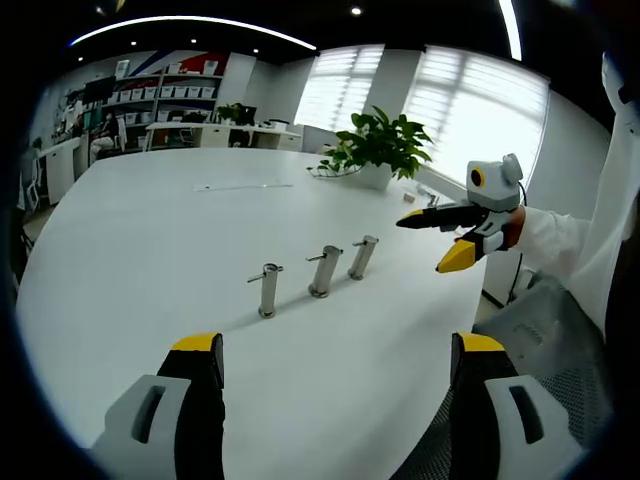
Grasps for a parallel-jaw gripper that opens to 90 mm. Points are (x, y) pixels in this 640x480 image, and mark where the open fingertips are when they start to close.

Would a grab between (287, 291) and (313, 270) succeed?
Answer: No

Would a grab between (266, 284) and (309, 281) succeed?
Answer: No

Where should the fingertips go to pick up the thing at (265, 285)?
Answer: [[258, 272], [278, 313]]

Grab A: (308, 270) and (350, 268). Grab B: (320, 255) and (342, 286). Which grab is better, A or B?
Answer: B

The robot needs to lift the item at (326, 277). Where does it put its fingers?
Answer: [[310, 265], [336, 280]]

